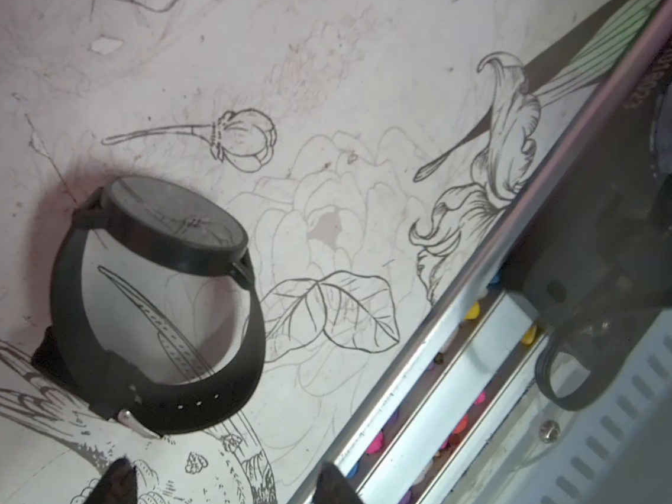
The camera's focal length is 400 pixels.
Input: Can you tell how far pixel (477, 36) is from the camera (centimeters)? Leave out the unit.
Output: 16.6
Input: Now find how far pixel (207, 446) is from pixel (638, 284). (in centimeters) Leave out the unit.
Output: 18.7
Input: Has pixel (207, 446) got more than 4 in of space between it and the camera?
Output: Yes
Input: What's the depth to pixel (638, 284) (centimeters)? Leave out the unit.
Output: 20.4
